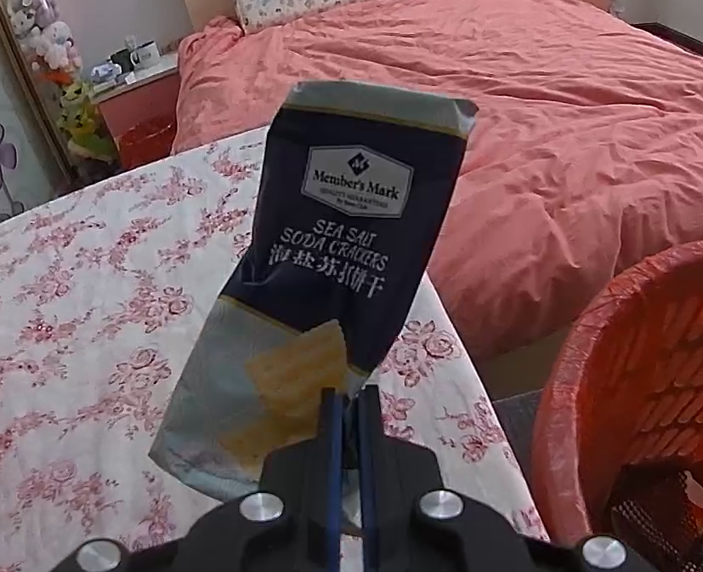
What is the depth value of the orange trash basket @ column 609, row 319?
25.5cm
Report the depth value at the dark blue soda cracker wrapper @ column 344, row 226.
12.9cm
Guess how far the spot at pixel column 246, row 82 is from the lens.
148.1cm
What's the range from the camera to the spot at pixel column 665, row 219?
66.3cm
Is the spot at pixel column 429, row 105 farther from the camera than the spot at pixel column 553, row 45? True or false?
false
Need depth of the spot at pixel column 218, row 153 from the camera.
47.4cm
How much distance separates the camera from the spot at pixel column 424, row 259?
12.3cm
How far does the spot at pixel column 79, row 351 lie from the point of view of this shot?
30.4cm
